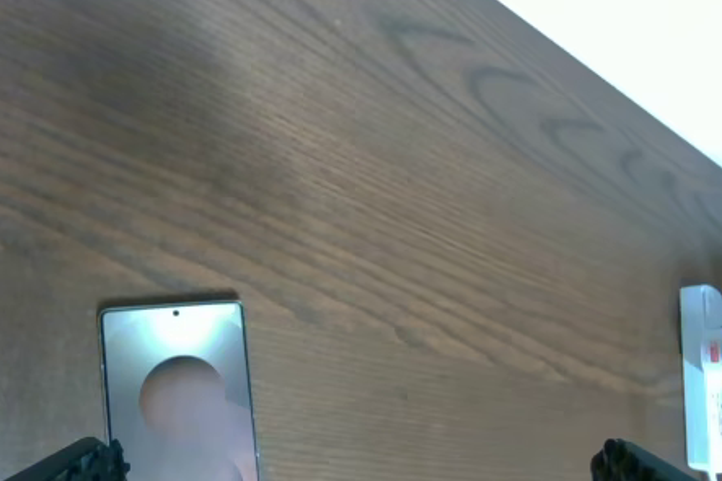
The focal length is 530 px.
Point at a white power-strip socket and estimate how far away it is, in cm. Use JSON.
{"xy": [708, 338], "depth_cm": 58.5}
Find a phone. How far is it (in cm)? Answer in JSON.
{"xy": [176, 372], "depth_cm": 28.7}
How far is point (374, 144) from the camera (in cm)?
39.8
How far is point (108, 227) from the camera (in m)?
0.286
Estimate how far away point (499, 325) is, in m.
0.443
